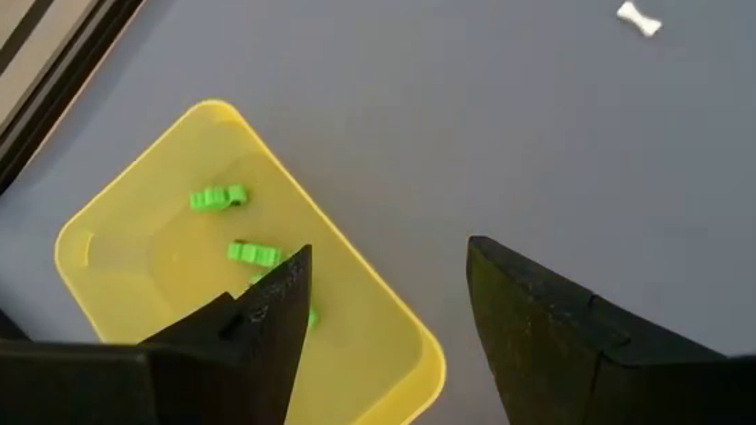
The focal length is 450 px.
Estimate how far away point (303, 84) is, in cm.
30.5
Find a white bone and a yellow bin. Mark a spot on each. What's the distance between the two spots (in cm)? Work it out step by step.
White bone: pixel (638, 19), depth ≈ 26.8 cm
Yellow bin: pixel (129, 227), depth ≈ 27.7 cm
Difference across the image ≈ 33.7 cm
Depth difference = 27.7 - 26.8 = 0.9 cm
Total distance = √(difference across the image² + depth difference²) = √(33.7² + 0.9²) = 33.7 cm
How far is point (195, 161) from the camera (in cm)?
26.9
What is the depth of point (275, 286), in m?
0.078
